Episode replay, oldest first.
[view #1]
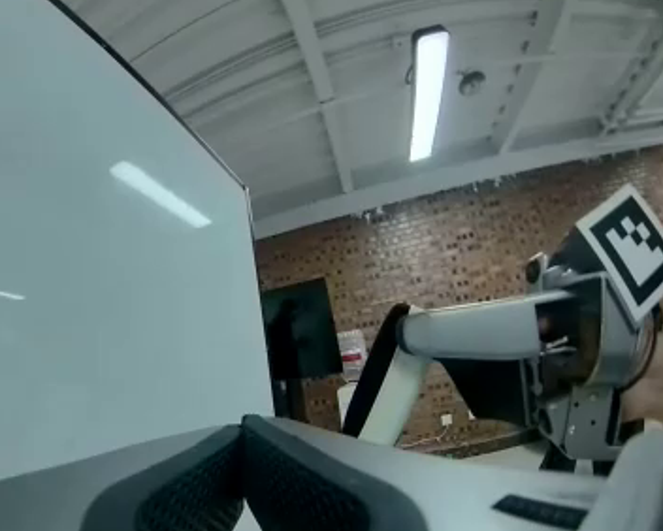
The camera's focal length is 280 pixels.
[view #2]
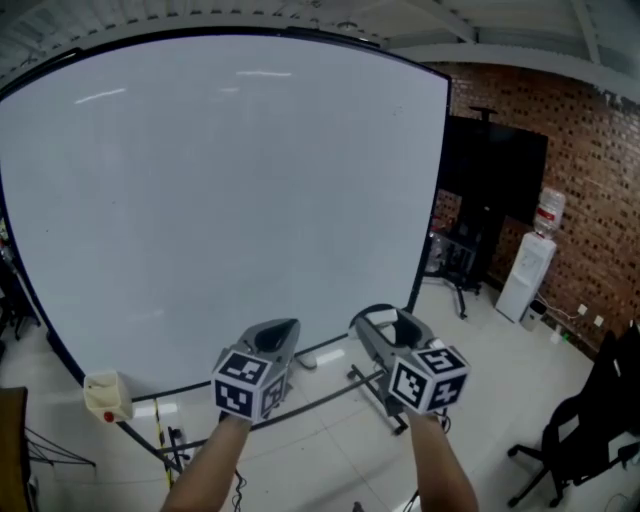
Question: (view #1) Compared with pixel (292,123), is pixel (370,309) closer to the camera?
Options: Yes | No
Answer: No

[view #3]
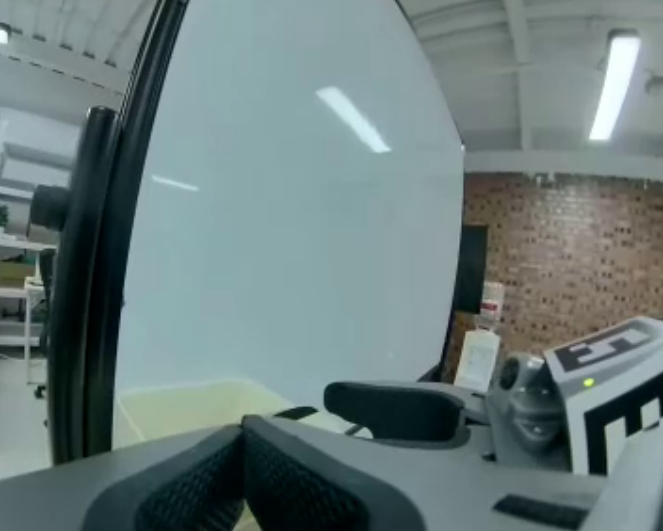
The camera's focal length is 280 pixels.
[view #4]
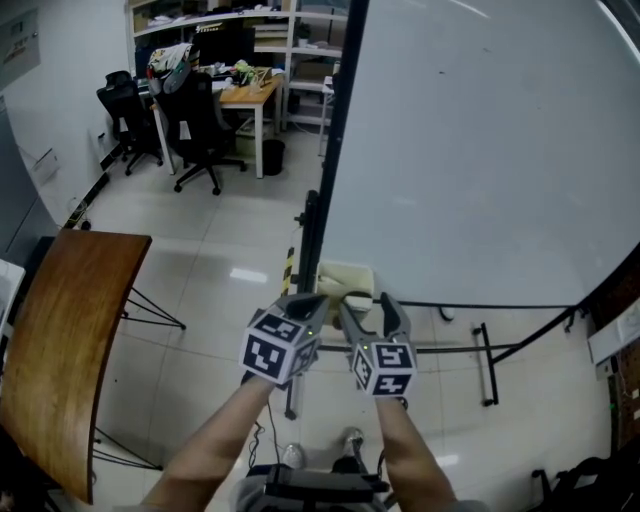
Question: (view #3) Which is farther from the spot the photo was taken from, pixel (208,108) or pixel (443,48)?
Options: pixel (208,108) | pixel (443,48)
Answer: pixel (443,48)

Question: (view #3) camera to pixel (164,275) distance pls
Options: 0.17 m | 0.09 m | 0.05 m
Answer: 0.17 m

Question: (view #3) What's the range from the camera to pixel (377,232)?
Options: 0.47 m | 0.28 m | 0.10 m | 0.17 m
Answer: 0.47 m

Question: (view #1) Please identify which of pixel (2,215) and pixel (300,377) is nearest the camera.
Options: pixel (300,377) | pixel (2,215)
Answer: pixel (2,215)

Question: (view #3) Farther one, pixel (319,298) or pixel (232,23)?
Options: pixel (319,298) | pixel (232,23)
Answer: pixel (319,298)

